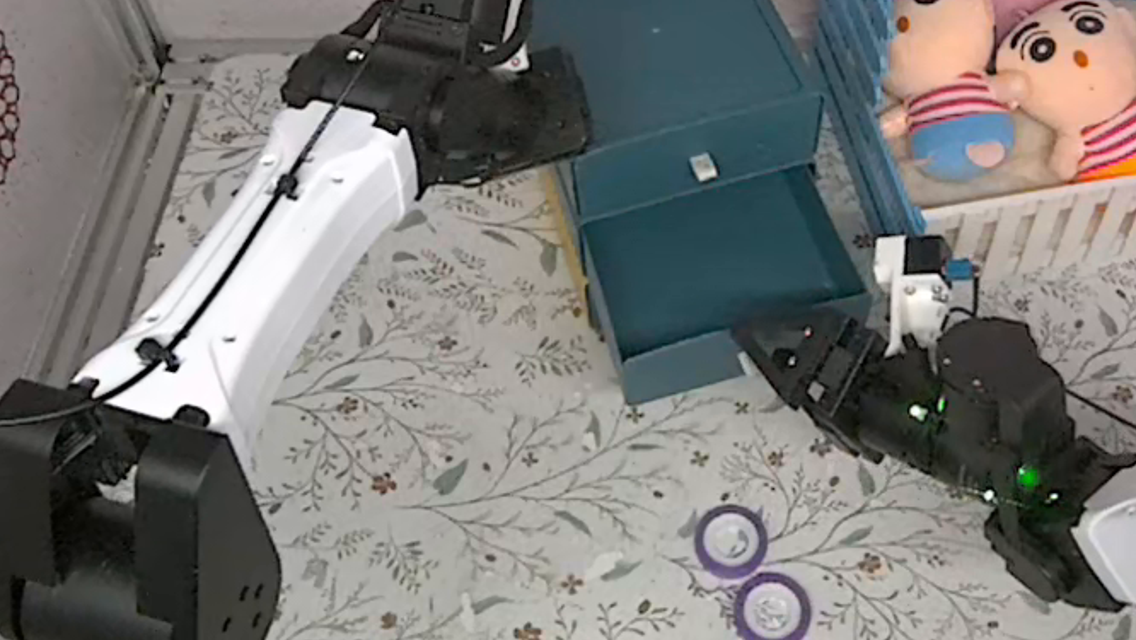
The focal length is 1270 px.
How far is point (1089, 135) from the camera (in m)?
1.036
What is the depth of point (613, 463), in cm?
96.4
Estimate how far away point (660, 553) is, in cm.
91.6
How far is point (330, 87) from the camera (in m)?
0.611
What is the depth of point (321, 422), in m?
0.985
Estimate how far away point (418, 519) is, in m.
0.936
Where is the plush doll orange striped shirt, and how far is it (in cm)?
(1075, 65), 102.0 cm
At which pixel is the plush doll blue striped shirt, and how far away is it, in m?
(964, 132), 1.038 m
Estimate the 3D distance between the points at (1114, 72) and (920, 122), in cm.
15.9
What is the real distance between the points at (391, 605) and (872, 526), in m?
0.349
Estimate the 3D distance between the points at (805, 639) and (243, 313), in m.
0.520
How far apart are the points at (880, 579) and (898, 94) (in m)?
0.391
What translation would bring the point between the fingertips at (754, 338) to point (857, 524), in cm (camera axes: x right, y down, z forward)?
7.8, 14.3, 5.4
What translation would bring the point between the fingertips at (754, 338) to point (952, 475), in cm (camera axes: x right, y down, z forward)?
11.2, 6.6, -11.6
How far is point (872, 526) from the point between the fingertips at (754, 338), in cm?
17.9
